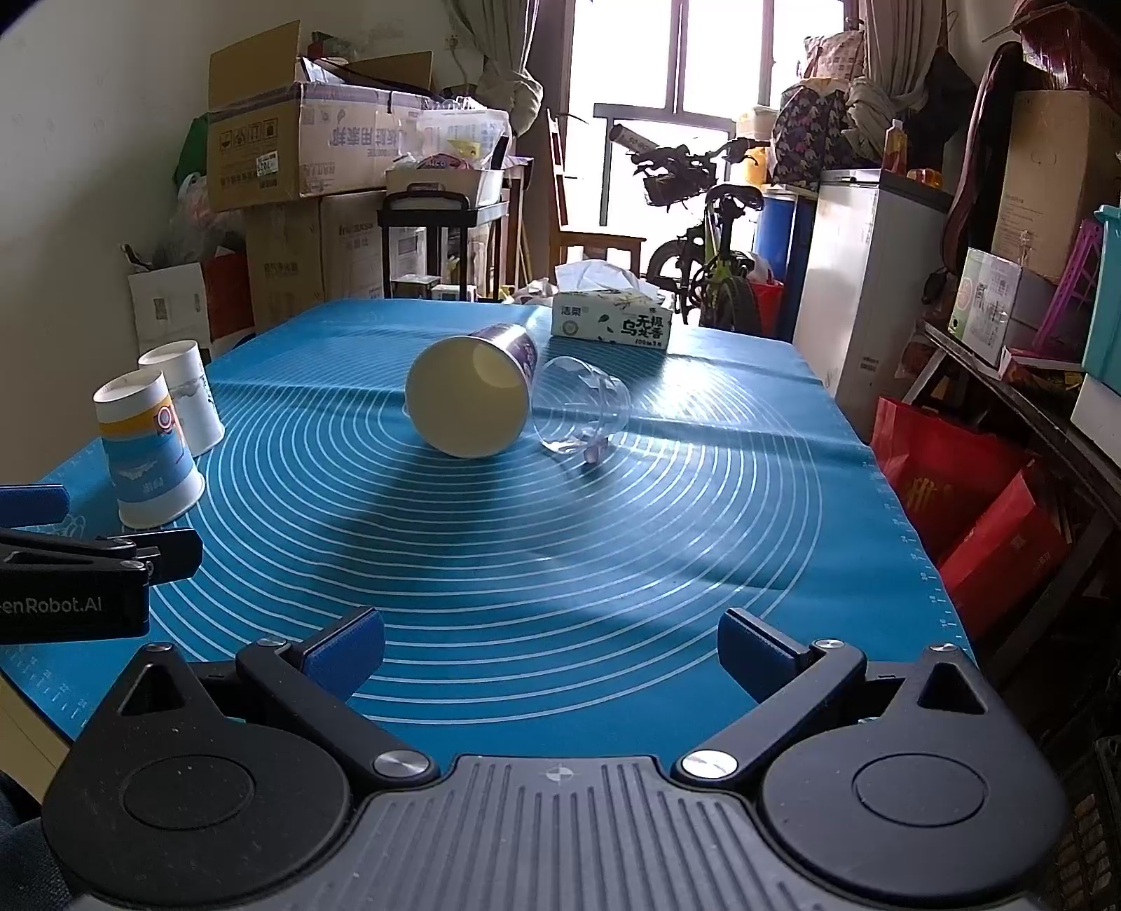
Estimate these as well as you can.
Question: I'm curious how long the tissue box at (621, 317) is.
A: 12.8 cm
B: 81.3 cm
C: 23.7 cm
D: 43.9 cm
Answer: A: 12.8 cm

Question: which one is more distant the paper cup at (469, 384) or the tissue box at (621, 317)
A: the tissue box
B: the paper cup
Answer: A: the tissue box

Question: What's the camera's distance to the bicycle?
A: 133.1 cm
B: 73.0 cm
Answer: A: 133.1 cm

